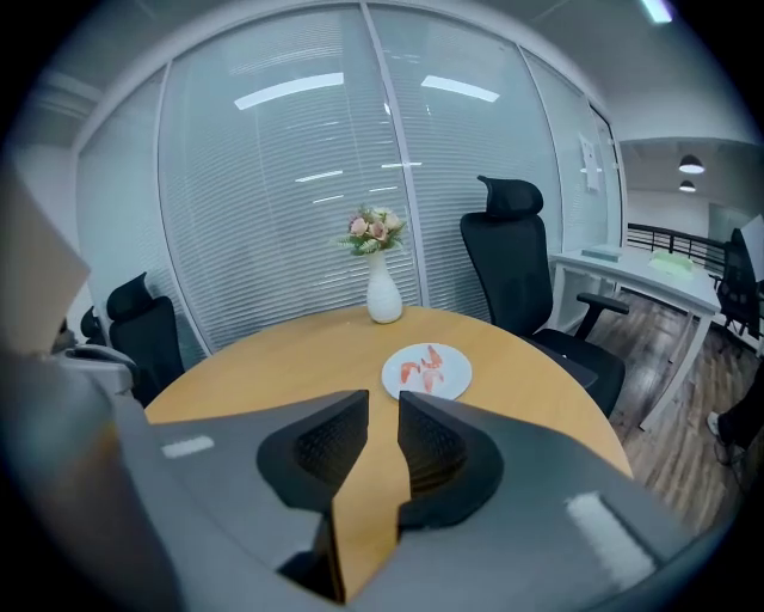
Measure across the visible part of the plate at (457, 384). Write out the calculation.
Physical span ≈ 15.5 cm
Edge pixels: (382, 370), (472, 372)
Span in pixels = √((472 - 382)² + (372 - 370)²) = 90 px
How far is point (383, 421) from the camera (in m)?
0.229
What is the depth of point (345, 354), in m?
0.404
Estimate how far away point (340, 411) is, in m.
0.068
